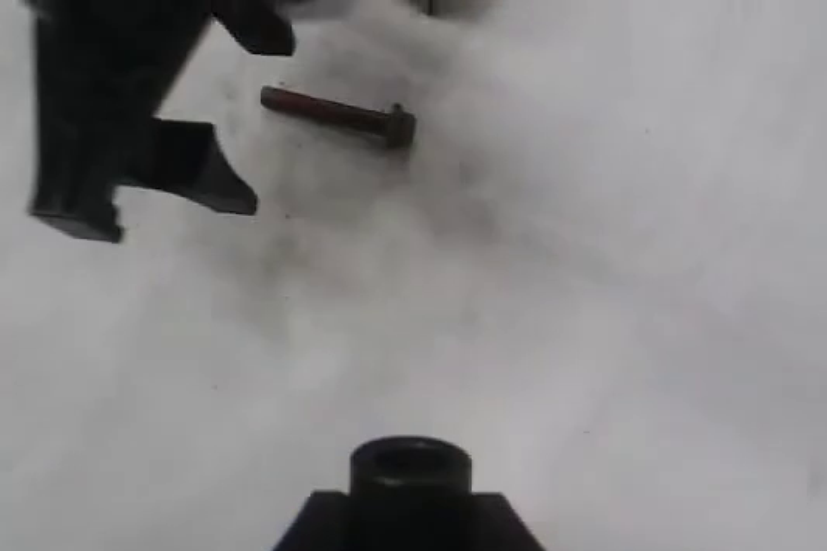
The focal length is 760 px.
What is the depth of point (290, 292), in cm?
34.0
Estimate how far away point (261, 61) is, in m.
0.369
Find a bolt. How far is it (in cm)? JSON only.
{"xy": [394, 124], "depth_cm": 34.3}
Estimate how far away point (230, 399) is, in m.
0.329
